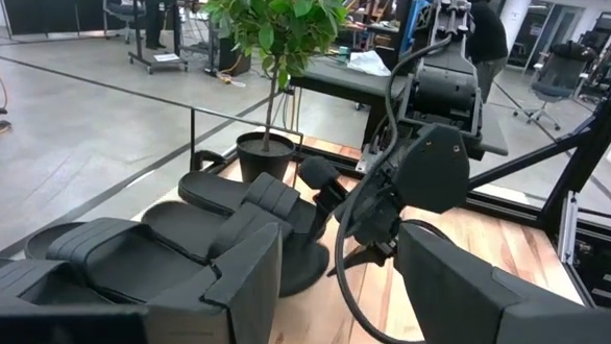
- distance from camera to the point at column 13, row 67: 136 inches
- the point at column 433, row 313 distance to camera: 3 inches
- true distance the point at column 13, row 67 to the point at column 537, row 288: 183 inches
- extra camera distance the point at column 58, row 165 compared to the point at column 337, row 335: 68 inches
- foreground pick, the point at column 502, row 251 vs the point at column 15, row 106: the point at column 502, row 251
